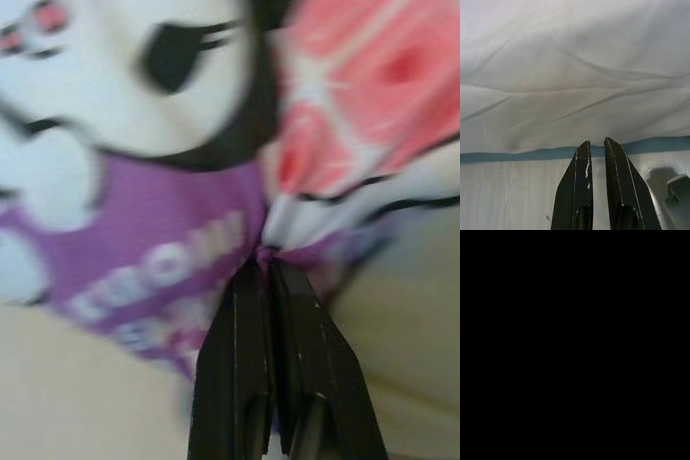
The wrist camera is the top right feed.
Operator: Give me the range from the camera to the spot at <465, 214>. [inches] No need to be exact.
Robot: 27 in
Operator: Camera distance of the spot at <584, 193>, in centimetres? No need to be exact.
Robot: 7 cm
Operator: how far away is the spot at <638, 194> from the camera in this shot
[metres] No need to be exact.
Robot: 0.07 m
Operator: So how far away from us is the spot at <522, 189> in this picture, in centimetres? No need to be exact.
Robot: 61 cm
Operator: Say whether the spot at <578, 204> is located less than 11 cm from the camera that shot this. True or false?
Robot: true
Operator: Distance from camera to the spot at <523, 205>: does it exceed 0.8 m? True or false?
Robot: false
